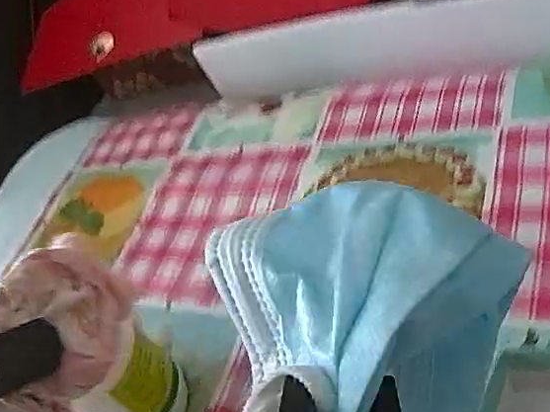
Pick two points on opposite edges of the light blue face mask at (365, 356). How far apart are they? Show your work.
True size ≈ 6.0 cm
Endpoints: (229, 311), (483, 396)
Apparent size = √((483 - 229)² + (396 - 311)²) = 268 px
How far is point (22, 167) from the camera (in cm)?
56.1
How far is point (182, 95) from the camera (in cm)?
70.1
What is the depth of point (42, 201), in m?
0.492
